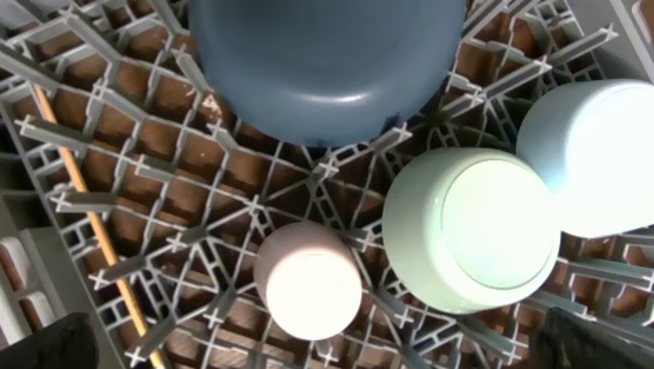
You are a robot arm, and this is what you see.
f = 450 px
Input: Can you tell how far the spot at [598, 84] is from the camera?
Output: 316 mm.
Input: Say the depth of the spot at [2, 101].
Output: 341 mm.
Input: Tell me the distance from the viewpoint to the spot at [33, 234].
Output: 309 mm.
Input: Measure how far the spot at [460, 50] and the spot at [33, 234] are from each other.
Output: 365 mm.
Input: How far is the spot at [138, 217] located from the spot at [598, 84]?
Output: 353 mm.
